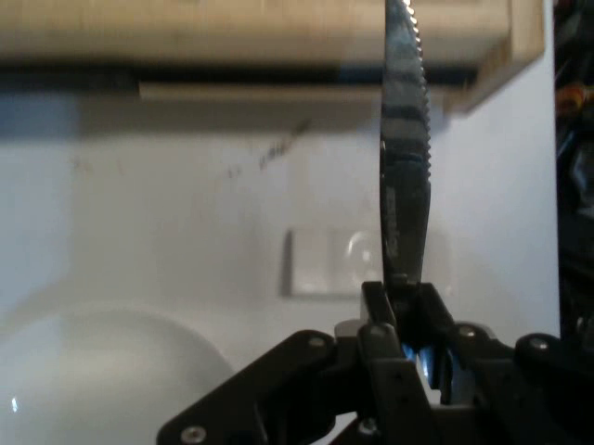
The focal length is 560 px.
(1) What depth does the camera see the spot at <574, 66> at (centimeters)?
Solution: 64.8
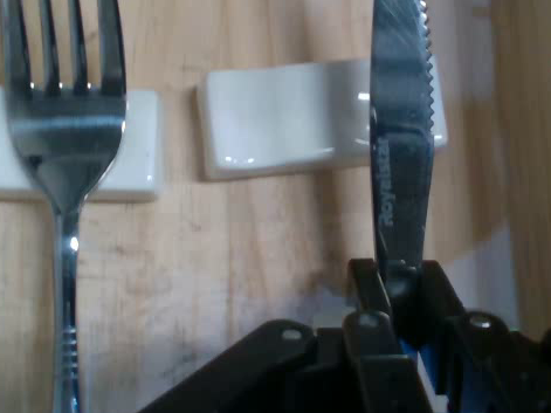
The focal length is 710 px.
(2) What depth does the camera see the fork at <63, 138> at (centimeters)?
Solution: 20.2
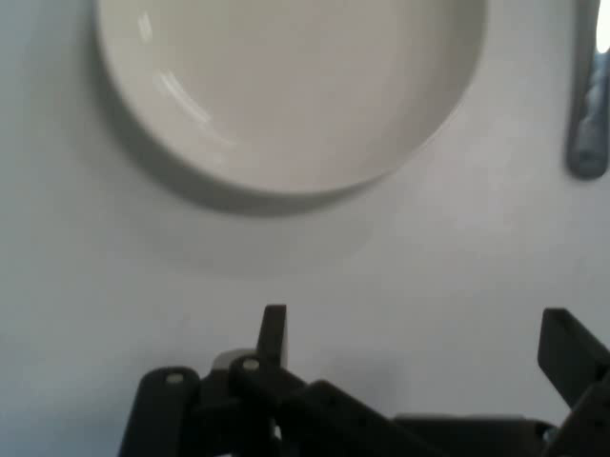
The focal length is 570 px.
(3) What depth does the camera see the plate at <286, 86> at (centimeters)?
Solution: 28.4
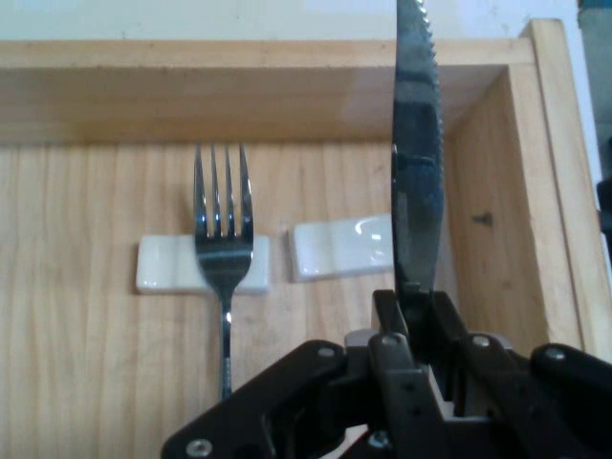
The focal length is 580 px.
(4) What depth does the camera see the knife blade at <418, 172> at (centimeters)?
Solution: 17.6
